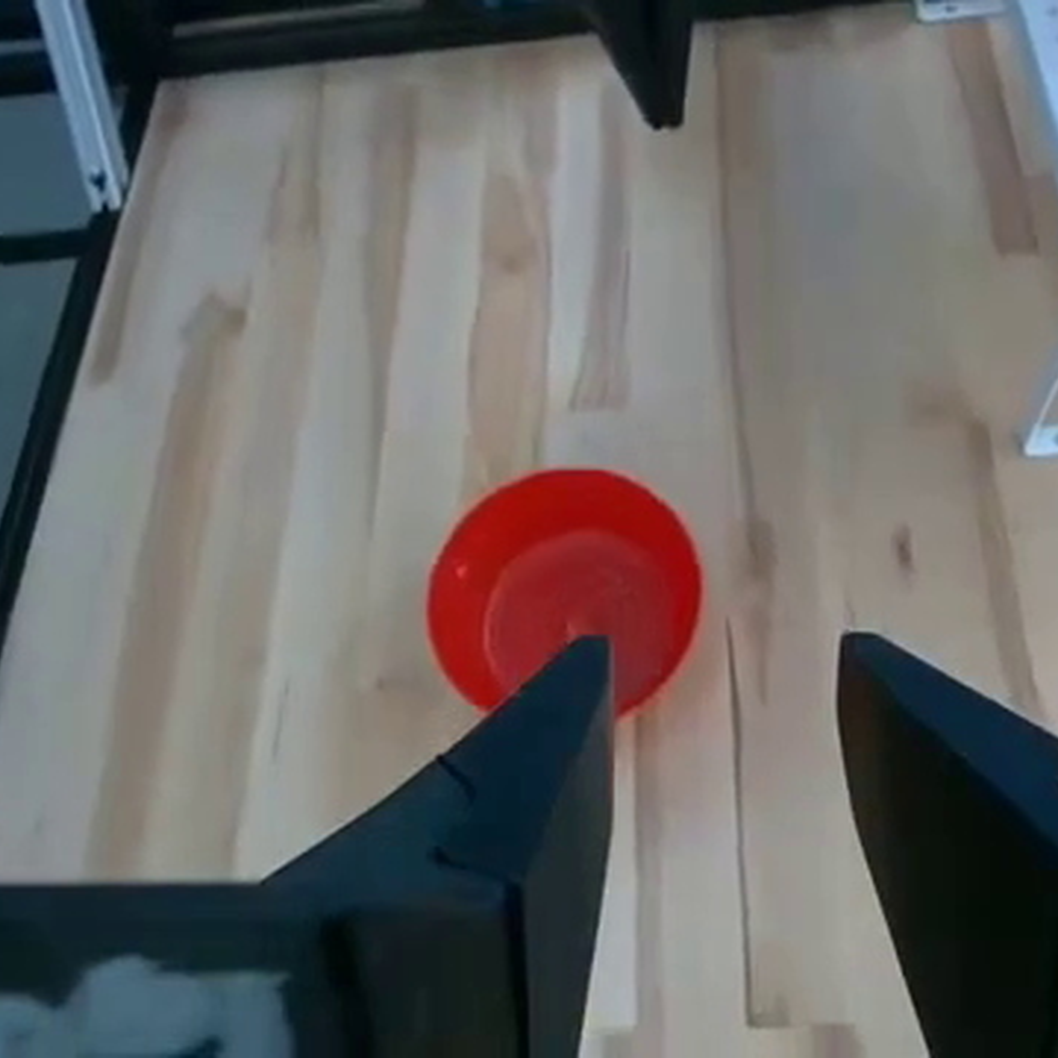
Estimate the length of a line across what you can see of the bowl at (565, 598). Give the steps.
Actual size ~ 12.2 cm
Opposite edges: (430, 585), (703, 597)
Apparent size = sqrt((703 - 430)**2 + (597 - 585)**2) = 273 px
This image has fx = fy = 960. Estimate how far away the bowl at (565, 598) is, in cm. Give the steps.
Distance from the camera = focal length * actual size / apparent size = 960 * 12.2 / 273 = 42.9 cm
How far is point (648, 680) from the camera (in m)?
0.426
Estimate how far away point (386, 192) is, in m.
0.574
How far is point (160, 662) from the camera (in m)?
0.461
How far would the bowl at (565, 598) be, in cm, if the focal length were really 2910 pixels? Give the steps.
Distance from the camera = focal length * actual size / apparent size = 2910 * 12.2 / 273 = 130.0 cm
